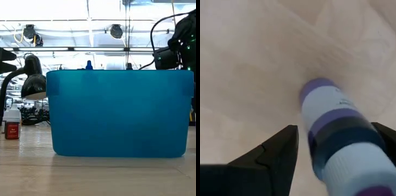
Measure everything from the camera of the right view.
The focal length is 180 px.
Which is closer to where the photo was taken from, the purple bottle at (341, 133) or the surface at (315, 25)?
the purple bottle at (341, 133)
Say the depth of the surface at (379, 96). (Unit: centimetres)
14.8 centimetres
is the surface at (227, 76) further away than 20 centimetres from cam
no
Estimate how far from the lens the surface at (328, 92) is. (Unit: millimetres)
112 millimetres
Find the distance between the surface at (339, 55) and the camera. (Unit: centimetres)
13.2 centimetres
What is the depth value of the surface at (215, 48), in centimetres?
12.5 centimetres
